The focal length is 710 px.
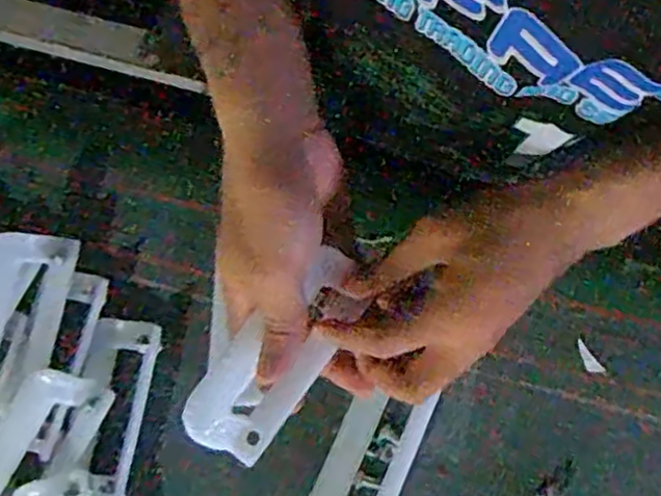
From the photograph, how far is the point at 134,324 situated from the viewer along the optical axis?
538 millimetres

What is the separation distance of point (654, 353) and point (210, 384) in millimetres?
315

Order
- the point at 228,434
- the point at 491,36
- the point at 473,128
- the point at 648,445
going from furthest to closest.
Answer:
the point at 648,445 → the point at 228,434 → the point at 473,128 → the point at 491,36

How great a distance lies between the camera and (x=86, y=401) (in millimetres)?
533

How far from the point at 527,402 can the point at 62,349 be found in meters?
0.326

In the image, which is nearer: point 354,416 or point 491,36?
point 491,36

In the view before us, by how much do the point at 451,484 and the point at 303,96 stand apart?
0.989ft

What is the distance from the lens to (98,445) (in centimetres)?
53.3

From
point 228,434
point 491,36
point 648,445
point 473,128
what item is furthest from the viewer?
point 648,445

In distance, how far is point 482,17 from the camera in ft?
0.987

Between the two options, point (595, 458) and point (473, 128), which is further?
point (595, 458)

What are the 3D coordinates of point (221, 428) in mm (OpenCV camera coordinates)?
(-56, 96, 419)

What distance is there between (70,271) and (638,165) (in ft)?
1.289

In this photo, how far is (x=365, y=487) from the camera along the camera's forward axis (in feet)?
1.707

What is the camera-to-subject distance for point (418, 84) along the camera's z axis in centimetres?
38.3

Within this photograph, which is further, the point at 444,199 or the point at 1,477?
the point at 1,477

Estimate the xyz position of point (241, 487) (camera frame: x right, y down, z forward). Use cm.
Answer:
(-5.8, 16.3, 54.2)

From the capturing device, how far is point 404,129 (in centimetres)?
39.1

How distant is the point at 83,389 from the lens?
1.749 feet

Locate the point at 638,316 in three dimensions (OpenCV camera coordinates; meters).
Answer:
(0.229, 0.052, 0.514)

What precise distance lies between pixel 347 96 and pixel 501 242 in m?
0.117

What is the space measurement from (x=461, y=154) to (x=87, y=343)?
30.4 cm

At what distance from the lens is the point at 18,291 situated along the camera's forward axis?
53.5cm
